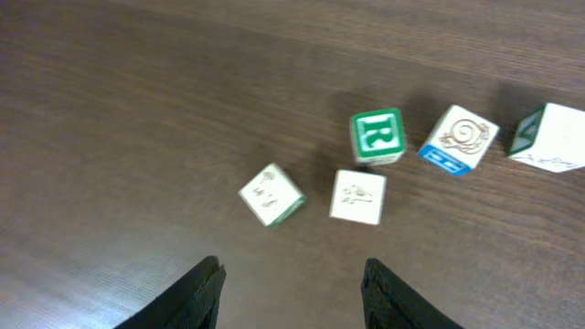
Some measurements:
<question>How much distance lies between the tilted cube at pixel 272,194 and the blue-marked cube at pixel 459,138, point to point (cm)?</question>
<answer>Estimated: 12.1 centimetres.</answer>
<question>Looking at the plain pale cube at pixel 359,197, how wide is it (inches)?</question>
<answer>I'd say 1.2 inches.</answer>
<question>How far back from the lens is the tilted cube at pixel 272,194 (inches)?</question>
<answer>Somewhere near 7.7 inches.</answer>
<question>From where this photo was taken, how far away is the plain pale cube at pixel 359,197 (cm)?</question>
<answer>Depth: 18.5 centimetres.</answer>
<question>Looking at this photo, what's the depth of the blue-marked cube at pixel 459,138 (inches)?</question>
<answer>Close to 7.1 inches.</answer>
